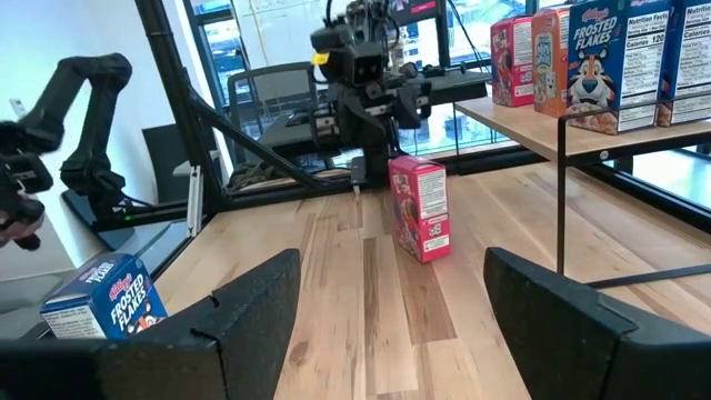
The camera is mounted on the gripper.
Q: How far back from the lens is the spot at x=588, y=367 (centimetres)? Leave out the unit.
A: 6.4
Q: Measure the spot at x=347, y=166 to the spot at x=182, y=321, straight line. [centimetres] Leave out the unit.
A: 83.9
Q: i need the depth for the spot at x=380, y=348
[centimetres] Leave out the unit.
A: 34.2
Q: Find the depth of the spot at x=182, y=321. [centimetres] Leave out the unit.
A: 6.4
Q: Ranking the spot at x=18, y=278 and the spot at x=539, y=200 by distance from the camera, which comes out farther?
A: spot at x=18, y=278
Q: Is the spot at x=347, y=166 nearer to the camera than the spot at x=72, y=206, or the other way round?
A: spot at x=347, y=166
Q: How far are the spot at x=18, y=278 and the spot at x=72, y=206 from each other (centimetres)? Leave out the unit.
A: 64.2
